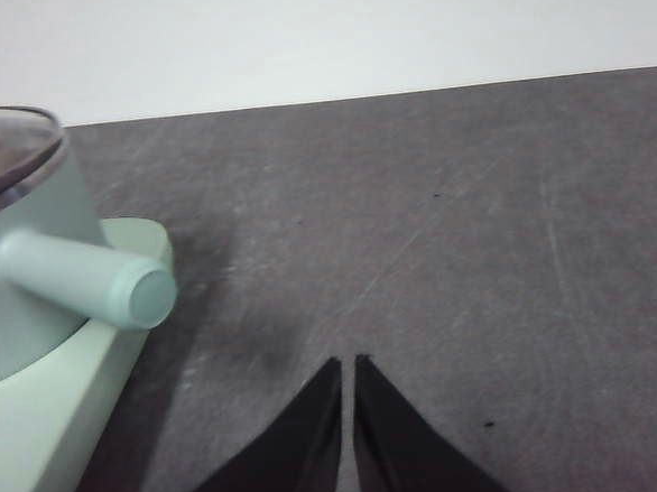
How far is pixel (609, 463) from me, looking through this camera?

9.3 in

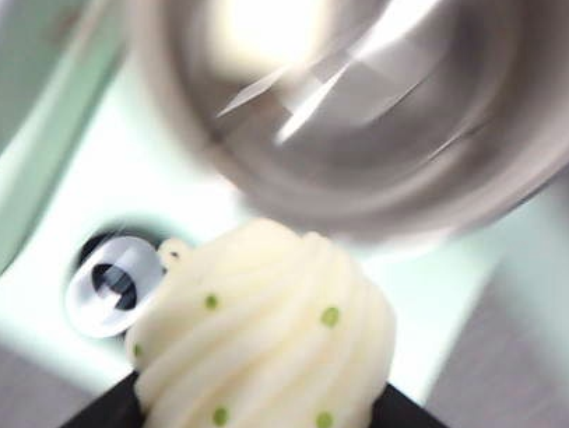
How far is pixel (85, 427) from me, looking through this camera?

3.7 in

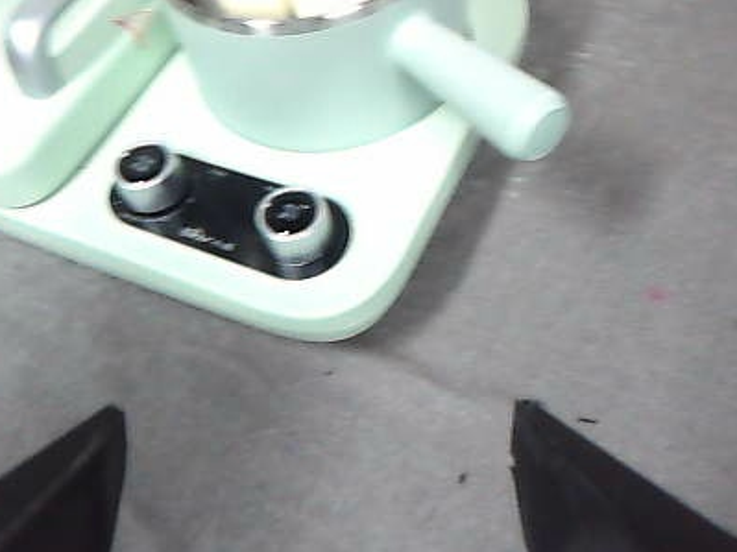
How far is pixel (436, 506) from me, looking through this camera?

14.6 in

